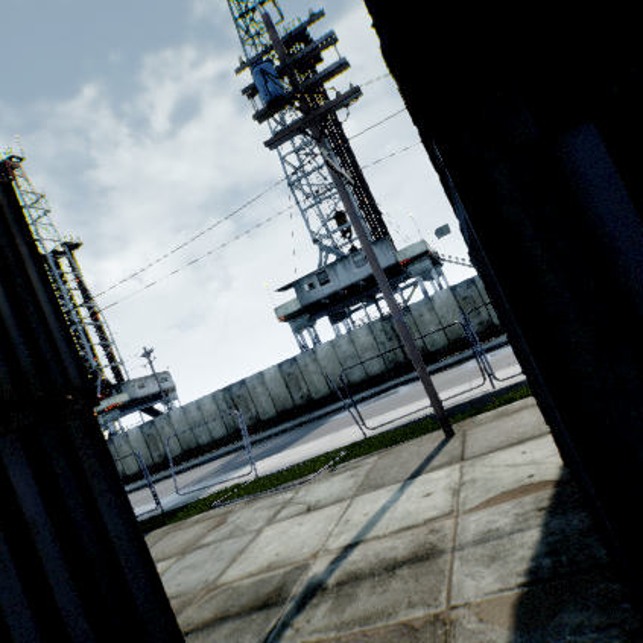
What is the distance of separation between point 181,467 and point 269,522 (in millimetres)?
21585

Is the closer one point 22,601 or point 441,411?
point 22,601

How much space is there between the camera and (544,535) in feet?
15.7

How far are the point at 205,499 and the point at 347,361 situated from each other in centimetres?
1439

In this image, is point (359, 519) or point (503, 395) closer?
point (359, 519)

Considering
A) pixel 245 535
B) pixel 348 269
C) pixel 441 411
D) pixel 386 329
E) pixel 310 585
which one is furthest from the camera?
pixel 348 269

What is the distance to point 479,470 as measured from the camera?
289 inches

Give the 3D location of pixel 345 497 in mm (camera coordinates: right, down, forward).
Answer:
(450, 3243, 8888)

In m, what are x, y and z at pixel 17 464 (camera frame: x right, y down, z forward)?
(-1.90, 0.89, 3.05)

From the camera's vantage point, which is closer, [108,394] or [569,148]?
[569,148]

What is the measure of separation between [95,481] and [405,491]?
5552 millimetres

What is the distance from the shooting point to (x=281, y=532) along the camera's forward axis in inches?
333

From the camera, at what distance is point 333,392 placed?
92.6 feet

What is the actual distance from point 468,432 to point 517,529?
15.2 ft

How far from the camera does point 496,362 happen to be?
1853cm

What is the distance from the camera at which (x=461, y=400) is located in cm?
1316

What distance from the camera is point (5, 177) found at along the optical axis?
5801 mm

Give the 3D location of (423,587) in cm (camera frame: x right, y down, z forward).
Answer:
(102, 265, 481)

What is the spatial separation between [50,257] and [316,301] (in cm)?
3320

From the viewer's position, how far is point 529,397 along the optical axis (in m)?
10.4

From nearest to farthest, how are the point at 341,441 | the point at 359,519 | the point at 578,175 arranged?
the point at 578,175 → the point at 359,519 → the point at 341,441

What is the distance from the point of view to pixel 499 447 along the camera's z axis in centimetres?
799

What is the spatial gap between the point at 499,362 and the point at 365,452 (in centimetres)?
867
